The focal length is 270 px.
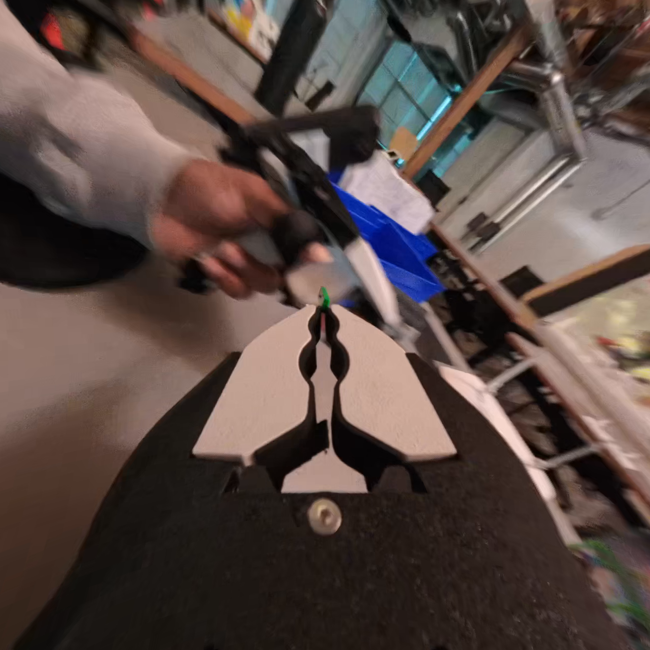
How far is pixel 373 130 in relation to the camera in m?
0.211

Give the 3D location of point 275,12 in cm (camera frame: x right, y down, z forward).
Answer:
(-74.1, -467.5, 407.3)

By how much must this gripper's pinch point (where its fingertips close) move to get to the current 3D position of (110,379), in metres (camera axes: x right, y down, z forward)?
(-0.139, 0.044, 0.033)

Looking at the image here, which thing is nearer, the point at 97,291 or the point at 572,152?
the point at 97,291

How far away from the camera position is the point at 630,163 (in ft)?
12.115

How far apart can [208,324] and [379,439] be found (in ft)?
0.737

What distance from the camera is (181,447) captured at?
0.213 feet

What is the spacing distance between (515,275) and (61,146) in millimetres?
2966

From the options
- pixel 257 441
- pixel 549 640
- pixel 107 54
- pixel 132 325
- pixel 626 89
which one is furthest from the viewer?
pixel 626 89

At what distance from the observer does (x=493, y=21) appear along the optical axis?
3397 mm

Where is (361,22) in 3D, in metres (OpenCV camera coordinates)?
(0.655, -5.396, 4.865)

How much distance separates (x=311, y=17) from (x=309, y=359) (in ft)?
3.045

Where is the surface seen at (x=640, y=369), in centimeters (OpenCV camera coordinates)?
(41.8, 5.9, 36.2)

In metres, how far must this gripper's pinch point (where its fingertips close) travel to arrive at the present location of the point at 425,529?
0.107

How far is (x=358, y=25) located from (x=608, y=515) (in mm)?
7487

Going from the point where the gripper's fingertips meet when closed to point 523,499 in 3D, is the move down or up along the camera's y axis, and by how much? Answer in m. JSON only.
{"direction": "down", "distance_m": 0.044}

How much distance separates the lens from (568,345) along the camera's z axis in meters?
0.410

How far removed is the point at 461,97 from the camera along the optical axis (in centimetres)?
373.4

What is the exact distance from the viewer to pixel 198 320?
0.822 ft

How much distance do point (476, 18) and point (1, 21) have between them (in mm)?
5776

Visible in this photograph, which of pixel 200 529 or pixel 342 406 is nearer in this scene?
pixel 200 529

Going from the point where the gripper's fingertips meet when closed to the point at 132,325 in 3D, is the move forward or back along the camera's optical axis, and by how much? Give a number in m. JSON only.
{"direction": "forward", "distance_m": 0.065}

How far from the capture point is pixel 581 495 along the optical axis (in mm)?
2152

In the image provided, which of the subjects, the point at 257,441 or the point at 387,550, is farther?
the point at 257,441

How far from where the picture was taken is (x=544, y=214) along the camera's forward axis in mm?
4352

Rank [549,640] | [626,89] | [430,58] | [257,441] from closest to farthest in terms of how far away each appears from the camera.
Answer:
[549,640]
[257,441]
[626,89]
[430,58]

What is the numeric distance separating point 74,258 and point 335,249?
18.8cm
